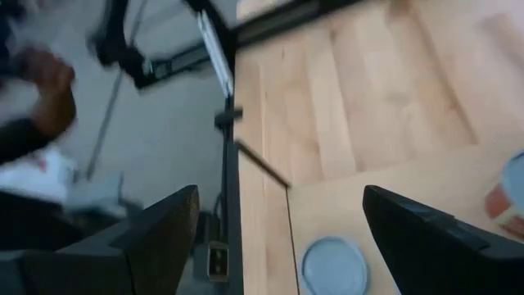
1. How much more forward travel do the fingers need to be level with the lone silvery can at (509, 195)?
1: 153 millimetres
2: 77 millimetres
2: 77 millimetres
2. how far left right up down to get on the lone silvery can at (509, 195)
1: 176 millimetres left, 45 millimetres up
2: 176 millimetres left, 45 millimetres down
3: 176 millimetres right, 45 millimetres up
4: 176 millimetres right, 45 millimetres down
4: 176 millimetres right, 45 millimetres down
